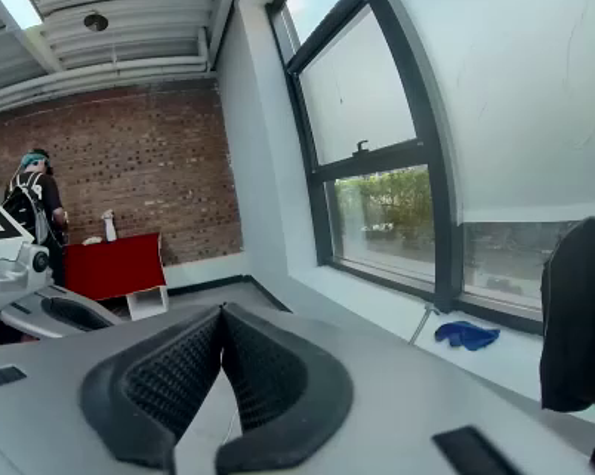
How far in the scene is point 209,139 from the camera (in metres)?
2.24

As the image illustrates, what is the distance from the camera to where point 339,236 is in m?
1.71

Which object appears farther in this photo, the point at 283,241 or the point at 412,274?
the point at 283,241

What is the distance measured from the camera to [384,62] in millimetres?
890

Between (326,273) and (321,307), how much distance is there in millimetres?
313

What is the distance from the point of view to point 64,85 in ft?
3.65

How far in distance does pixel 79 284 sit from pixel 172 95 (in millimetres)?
2226

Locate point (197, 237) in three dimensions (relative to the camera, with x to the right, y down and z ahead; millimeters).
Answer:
(-1088, 27, 2331)

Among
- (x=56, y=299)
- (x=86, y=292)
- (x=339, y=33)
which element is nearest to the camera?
(x=56, y=299)

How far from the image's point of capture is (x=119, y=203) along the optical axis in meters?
1.83

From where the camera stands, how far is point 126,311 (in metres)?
1.70

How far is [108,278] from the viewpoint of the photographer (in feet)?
4.75

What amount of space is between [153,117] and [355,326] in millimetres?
2608

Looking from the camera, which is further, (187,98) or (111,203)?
(187,98)

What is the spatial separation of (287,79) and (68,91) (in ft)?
7.76

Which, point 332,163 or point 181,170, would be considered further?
point 181,170

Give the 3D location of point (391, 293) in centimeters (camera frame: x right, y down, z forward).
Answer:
(49.1, 29.6, 121.0)

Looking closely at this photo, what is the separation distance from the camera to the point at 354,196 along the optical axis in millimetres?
1472

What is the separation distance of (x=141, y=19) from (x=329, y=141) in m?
2.12

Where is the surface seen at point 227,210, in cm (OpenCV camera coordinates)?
(-79.1, -29.3, 246.6)

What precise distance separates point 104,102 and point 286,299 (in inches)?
107.99

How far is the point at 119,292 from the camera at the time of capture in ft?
4.86

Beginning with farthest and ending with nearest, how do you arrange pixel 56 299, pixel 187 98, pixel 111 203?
pixel 187 98
pixel 111 203
pixel 56 299
